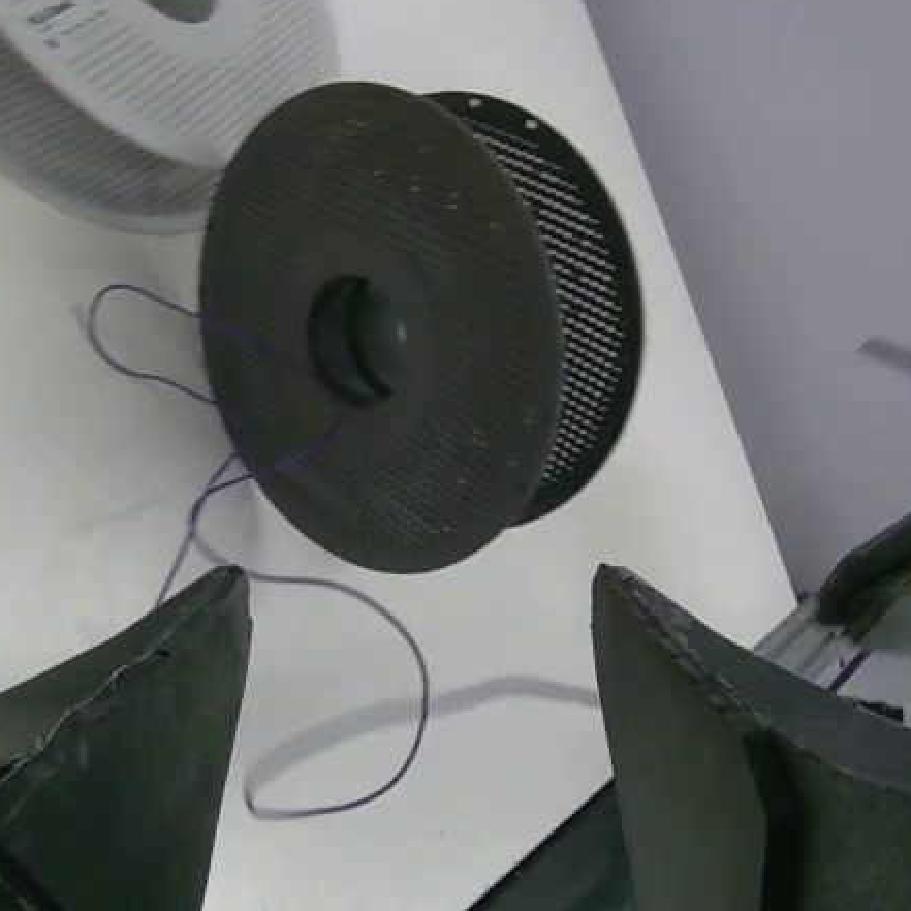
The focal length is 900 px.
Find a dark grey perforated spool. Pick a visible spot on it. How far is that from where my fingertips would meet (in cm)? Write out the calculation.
Where the fingertips would meet: at (426, 589), depth ≈ 14.9 cm
Dark grey perforated spool: at (420, 265), depth ≈ 33.8 cm
Forward = object depth - fingertip depth = 33.8 - 14.9 = 18.9 cm
Right of the fingertips ≈ -0.4 cm
Down from the fingertips ≈ -9.8 cm
Straight-line distance = √(forward² + right² + down²) = √(18.9² + (-0.4)² + (-9.8)²) = 21.3 cm
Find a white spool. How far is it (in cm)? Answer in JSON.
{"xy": [104, 75], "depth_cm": 35.8}
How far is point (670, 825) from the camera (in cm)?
10.0
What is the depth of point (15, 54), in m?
0.356
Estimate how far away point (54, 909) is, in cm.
7.1
